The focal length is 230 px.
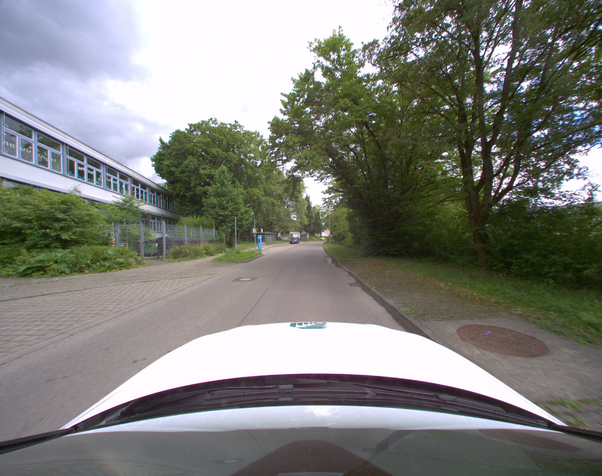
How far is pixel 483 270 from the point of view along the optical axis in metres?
7.80

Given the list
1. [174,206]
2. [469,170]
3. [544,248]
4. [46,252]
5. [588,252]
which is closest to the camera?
[588,252]

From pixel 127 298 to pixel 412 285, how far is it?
295 inches

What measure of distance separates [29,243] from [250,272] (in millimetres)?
9370

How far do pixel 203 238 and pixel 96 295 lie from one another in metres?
13.5

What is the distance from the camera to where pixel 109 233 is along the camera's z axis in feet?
44.8

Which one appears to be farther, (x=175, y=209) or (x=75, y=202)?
(x=175, y=209)

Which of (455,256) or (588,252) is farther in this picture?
(455,256)

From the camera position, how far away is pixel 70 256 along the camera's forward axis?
9138mm

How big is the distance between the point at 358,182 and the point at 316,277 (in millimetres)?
4832

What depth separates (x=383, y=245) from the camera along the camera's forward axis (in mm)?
14062

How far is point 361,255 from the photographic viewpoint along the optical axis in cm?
1552

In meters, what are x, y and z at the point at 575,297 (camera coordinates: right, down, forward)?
(5.43, 1.21, 4.53)

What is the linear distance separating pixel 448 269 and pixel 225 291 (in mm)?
8237

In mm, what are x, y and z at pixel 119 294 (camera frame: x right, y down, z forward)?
(-5124, 1573, 6210)

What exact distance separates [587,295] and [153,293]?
10.2 m

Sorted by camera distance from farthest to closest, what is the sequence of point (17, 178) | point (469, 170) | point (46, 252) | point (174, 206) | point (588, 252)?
1. point (174, 206)
2. point (17, 178)
3. point (46, 252)
4. point (469, 170)
5. point (588, 252)

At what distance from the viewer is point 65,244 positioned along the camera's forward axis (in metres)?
9.93

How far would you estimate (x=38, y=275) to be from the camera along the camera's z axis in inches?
324

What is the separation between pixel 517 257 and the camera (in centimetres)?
671

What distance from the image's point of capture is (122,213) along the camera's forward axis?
1637cm

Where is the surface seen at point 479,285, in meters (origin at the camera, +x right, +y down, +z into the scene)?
(4.09, 1.14, 5.29)
